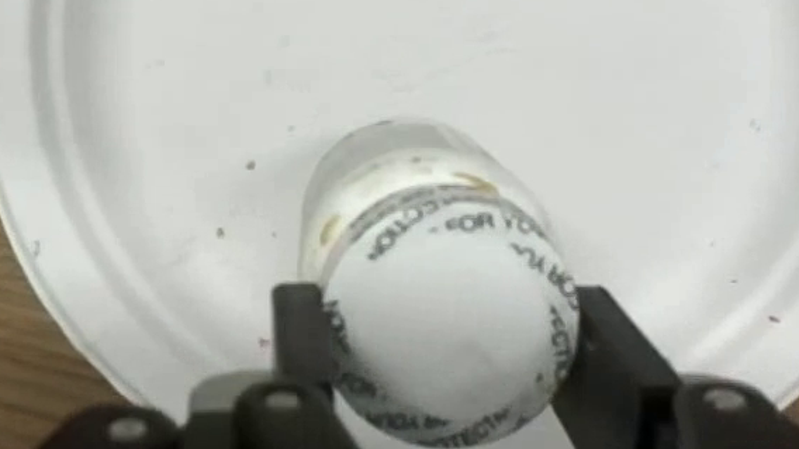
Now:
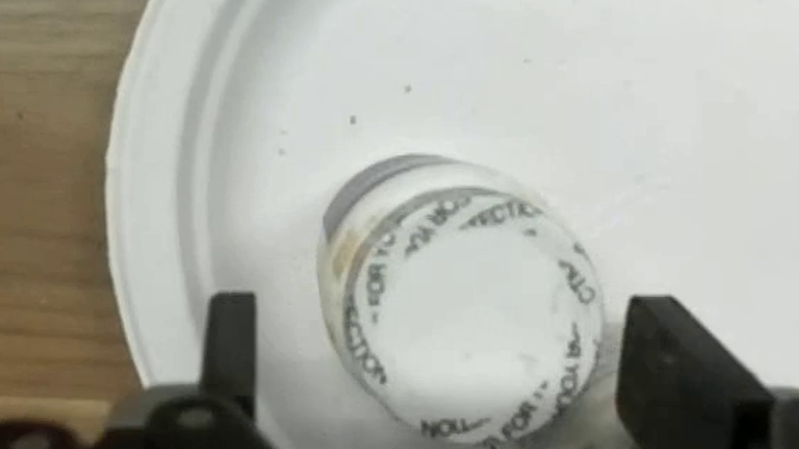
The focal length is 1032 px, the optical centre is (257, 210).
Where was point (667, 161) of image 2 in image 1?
[514, 24]
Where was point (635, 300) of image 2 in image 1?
moved
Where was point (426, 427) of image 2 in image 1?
moved
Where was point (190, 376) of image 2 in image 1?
[27, 157]
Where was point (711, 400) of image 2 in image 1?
on the gripper
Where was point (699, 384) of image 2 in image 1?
on the gripper
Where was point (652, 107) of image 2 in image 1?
out of view
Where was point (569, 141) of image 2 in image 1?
out of view
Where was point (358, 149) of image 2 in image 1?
out of view
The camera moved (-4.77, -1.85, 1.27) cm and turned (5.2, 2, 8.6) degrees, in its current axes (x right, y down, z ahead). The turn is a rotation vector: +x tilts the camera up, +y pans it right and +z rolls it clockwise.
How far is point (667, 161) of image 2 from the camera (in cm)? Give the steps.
Same point in image 1: (514, 24)
Lens distortion: small
With the camera's turn undone = (514, 24) rotated by (-5.2, -2, -8.6) degrees = (450, 87)
Shift in x = 450 - 667 = -217 px
Pixels from centre = 450 - 257 = 193 px
Depth = (focal length * move right - pixels from centre * move ahead) / shift = (1032 * (-4.77) - 193 * 1.27) / (-217) = (-4922.64 - 245.11) / (-217) = -5167.75 / (-217) = 23.8 cm
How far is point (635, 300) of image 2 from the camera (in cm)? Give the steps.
Same point in image 1: it moved, so can't triangulate
Depth by eye ≈ 16.4 cm
